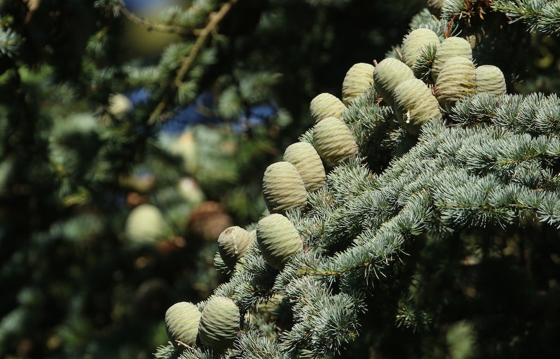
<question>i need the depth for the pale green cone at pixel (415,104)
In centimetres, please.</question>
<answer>99.1</answer>
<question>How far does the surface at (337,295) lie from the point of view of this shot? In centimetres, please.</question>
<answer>93.1</answer>
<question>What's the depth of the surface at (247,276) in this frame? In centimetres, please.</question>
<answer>98.1</answer>
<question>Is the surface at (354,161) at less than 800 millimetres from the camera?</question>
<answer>no</answer>
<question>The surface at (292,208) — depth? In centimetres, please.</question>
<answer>101.3</answer>
